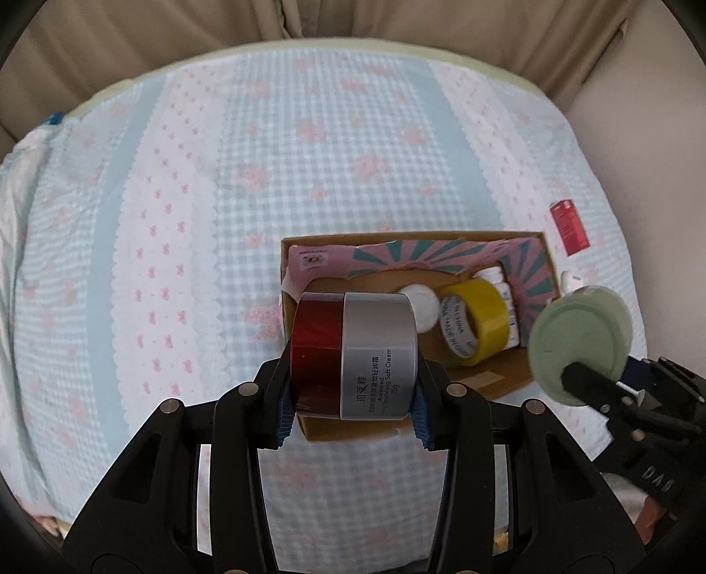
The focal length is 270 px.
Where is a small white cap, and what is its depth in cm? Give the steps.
Location: (422, 297)
Endpoints: (413, 283), (433, 326)
Span in the image = √((433 − 413)² + (326 − 283)²) = 47 px
Physical span ≈ 5.1 cm
Depth = focal length × physical span ÷ span in the image = 270 × 5.1 ÷ 47 = 29.3 cm
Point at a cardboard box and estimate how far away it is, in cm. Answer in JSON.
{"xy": [503, 373], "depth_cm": 25.1}
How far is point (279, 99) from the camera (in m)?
0.379
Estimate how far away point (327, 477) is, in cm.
24.8
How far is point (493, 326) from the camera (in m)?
0.241
